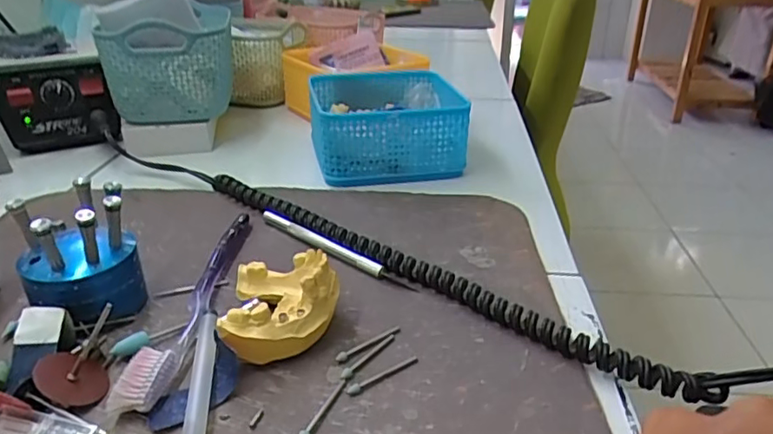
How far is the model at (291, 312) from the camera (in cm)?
31.0
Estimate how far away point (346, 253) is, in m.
0.385
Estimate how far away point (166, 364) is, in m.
0.331
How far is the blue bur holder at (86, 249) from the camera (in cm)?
31.4
